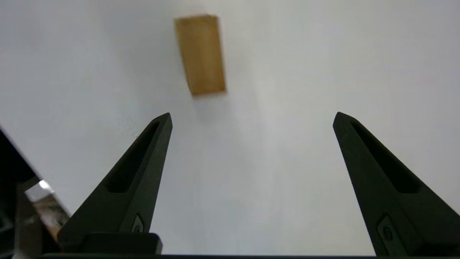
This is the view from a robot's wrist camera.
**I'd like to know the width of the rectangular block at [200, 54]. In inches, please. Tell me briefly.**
Maybe 1.3 in.

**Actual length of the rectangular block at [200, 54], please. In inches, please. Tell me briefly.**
Probably 2.5 in.

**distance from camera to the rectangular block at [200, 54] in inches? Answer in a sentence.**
I'd say 7.4 in.

